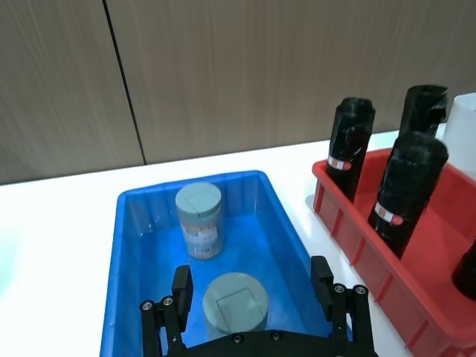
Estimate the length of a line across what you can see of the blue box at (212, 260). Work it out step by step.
Actual size ≈ 16.9 cm
Edges: (109, 272), (305, 251)
Size in pixels = √((305 − 109)² + (272 − 251)²) = 197 px
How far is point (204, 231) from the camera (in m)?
0.303
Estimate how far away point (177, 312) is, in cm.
14.9
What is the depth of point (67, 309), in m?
0.294
